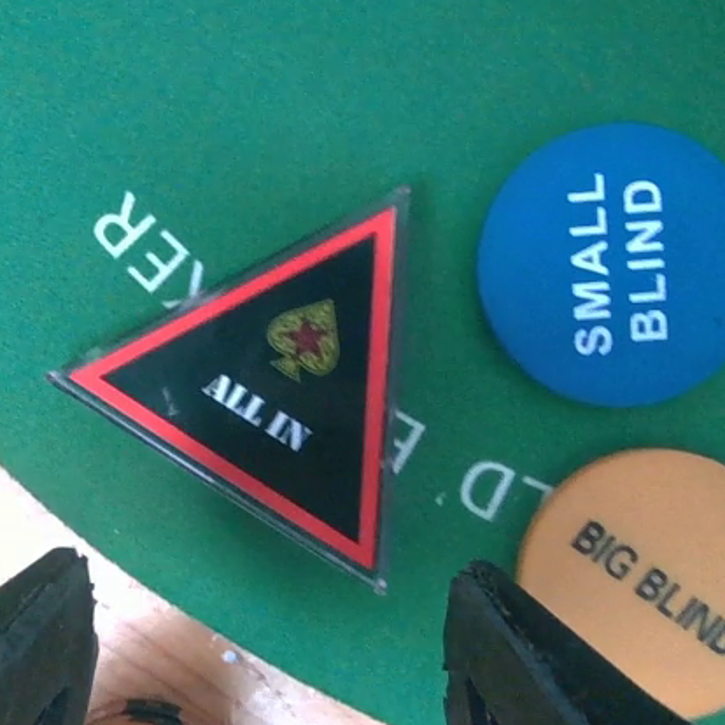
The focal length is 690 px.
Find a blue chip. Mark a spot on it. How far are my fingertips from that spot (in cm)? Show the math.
Where the fingertips would meet: pixel (276, 593), depth ≈ 9.5 cm
Blue chip: pixel (624, 254), depth ≈ 11.7 cm
Ahead = object depth - fingertip depth = 11.7 - 9.5 = 2.2 cm
Right of the fingertips ≈ 6.0 cm
Down from the fingertips ≈ -5.0 cm
Straight-line distance = sqrt(ahead^2 + right^2 + down^2) = sqrt(2.2^2 + 6.0^2 + (-5.0)^2) = 8.1 cm
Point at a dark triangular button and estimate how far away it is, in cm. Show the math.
Location: (258, 386)
Edges: (228, 282), (379, 567)
Size in the image = sqrt((379 - 228)^2 + (567 - 282)^2) = 323 px
True size ≈ 5.4 cm
Depth = focal length * true size / size in the image = 690 * 5.4 / 323 = 11.5 cm
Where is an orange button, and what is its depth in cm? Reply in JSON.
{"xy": [655, 552], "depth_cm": 12.0}
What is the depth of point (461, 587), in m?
0.085
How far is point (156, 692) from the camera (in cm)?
13.2
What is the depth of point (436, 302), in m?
0.123
